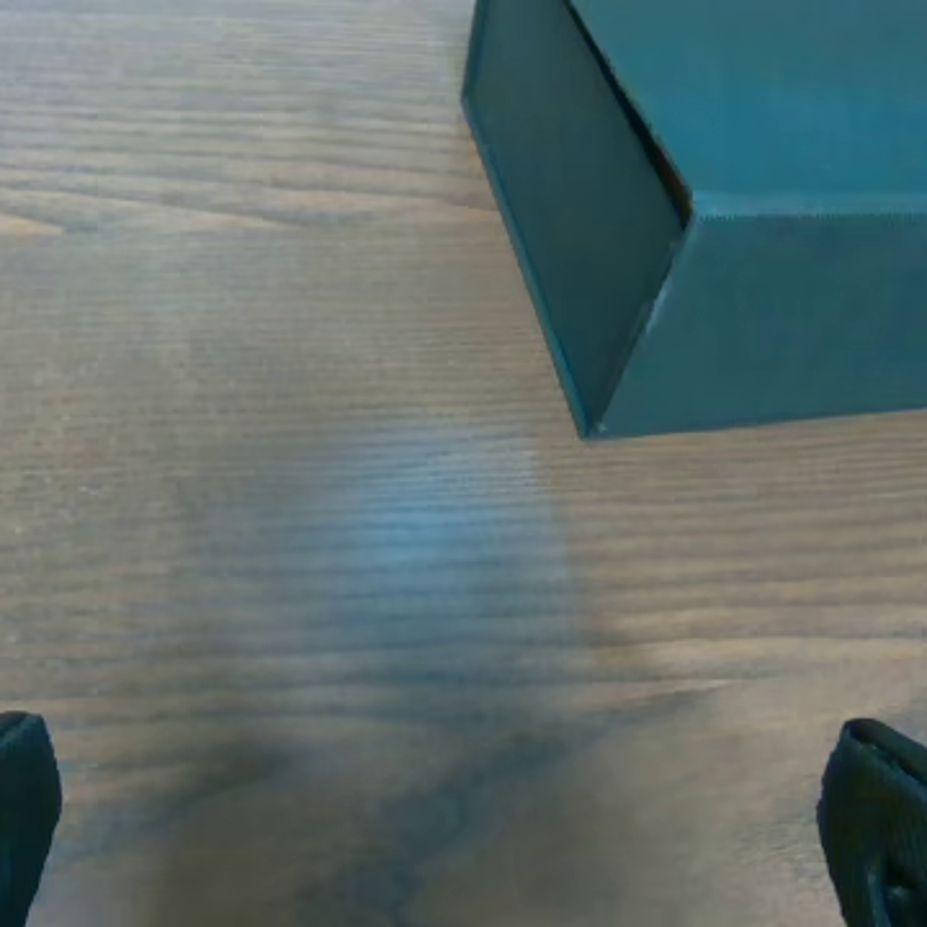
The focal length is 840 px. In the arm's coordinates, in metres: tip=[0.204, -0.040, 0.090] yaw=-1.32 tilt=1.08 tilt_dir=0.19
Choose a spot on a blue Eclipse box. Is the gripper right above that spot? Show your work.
Blue Eclipse box: at (871, 204)
Spot straight below the gripper: (368, 901)
Gap right in the picture ≈ 0.103 m
Gap up in the picture ≈ 0.133 m
Picture right, in the arm's axes = (cos(yaw), sin(yaw)) = (cos(-1.32), sin(-1.32)) = (0.248, -0.969)
Picture up, in the arm's axes = (-sin(yaw), cos(yaw)) = (0.969, 0.248)
Move = gap right * picture right + gap up * picture up = 0.103 * (0.248, -0.969) + 0.133 * (0.969, 0.248) = (0.154, -0.067) m
New position = tip + move = (0.204, -0.040) + (0.154, -0.067) = (0.358, -0.107) m
Distance to move = sqrt(0.154^2 + (-0.067)^2) = 0.168 m
Lined up (within 0.02 m)? 0.168 >= 0.02, so no
